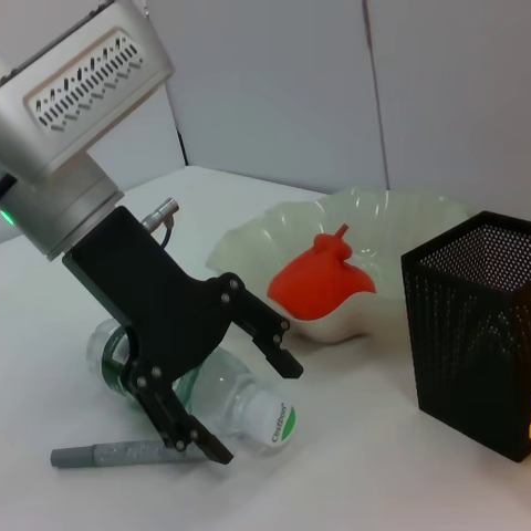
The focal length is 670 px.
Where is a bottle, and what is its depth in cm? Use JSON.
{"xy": [220, 392], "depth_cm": 42.3}
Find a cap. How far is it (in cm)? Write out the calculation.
Pixel: (269, 415)
Endpoints: (247, 407), (292, 430)
Apparent size = sqrt((292 - 247)^2 + (430 - 407)^2) = 51 px
Real size: about 3.1 cm
Distance = focal length * real size / apparent size = 670 * 3.1 / 51 = 40.7 cm
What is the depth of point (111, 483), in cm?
43.5
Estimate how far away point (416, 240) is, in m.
0.582
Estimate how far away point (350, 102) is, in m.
0.713
